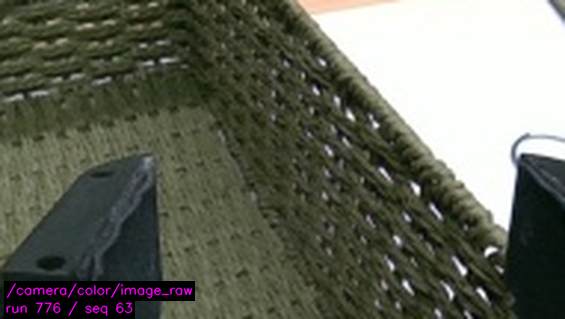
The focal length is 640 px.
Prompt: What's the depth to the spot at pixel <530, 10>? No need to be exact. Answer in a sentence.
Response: I'd say 51 centimeters.

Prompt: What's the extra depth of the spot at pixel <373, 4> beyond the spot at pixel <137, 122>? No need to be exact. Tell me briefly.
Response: by 14 centimeters

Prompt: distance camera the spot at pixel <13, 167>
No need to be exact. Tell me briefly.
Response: About 33 centimeters from the camera.

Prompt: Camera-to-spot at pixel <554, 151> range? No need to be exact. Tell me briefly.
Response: Around 38 centimeters.

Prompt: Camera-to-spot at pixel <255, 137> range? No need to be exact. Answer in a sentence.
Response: It's roughly 32 centimeters from the lens.

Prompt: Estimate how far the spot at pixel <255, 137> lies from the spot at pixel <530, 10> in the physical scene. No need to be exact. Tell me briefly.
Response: Straight line: 31 centimeters.

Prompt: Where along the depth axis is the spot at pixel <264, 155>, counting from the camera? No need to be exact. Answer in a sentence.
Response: The camera is 31 centimeters from the spot at pixel <264, 155>.

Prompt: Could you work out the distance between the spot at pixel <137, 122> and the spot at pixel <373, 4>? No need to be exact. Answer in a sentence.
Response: It comes to 23 centimeters.

